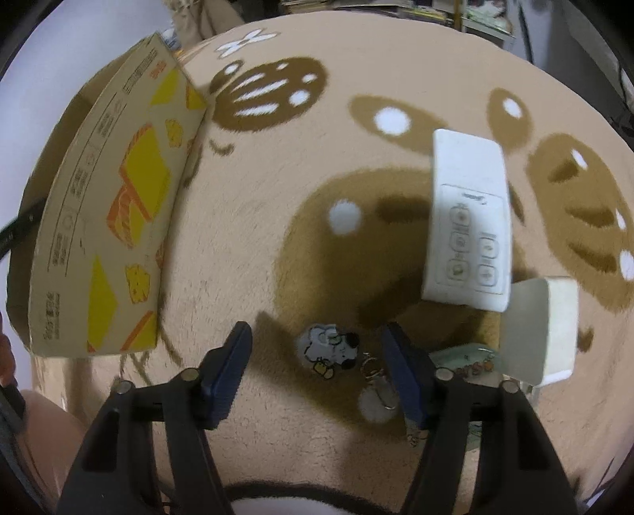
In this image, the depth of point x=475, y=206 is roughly 10.8 cm.
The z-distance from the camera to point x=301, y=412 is 11.8 cm.
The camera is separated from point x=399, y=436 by 10.3 cm.
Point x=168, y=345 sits 14.5 cm from the camera.
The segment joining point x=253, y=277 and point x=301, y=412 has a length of 8.3 cm.
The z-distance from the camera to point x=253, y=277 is 14.1 cm.
